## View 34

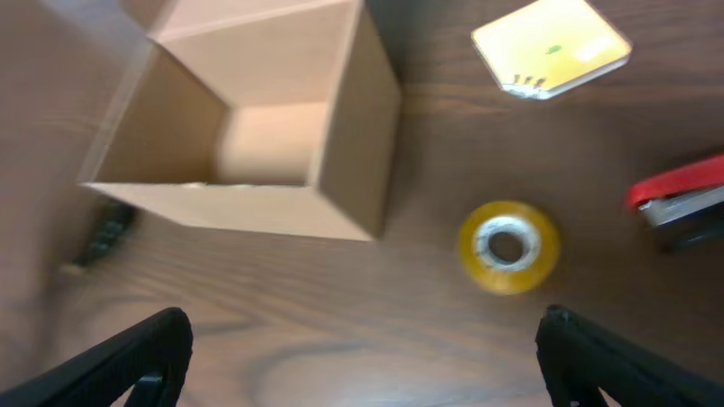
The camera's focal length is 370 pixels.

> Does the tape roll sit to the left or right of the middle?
right
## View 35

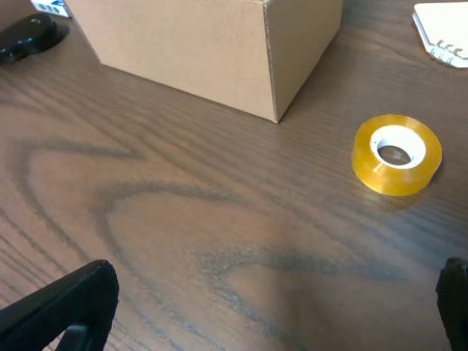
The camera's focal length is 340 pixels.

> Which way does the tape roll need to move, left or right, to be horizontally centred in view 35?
left
